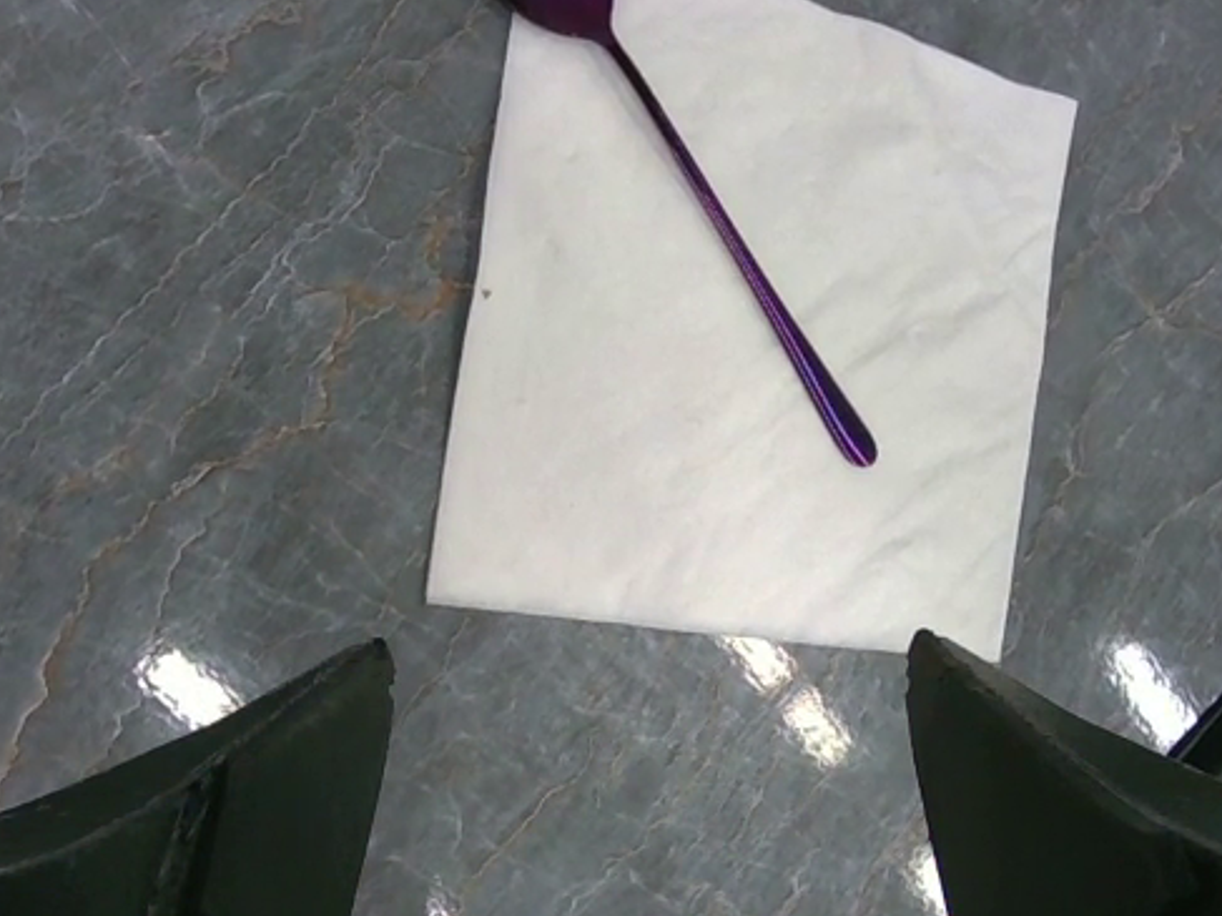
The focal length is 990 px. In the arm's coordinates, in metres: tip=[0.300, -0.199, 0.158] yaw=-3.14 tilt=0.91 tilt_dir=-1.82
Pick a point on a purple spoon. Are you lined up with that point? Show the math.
Purple spoon: at (723, 224)
Where the gripper would land if lowered vertically: (497, 600)
Offset right in the image ≈ 0.070 m
Offset up in the image ≈ 0.116 m
Image right, in the arm's axes = (cos(yaw), sin(yaw)) = (cos(-3.14), sin(-3.14)) = (-1.000, -0.002)
Image up, in the arm's axes = (-sin(yaw), cos(yaw)) = (0.002, -1.000)
Move = offset right × image right + offset up × image up = 0.070 × (-1.000, -0.002) + 0.116 × (0.002, -1.000) = (-0.070, -0.116) m
Goal = tip + move = (0.300, -0.199) + (-0.070, -0.116) = (0.230, -0.315) m
Length of the move = √((-0.070)² + (-0.116)²) = 0.135 m
Lined up (within 0.02 m)? 0.135 ≥ 0.02, so no
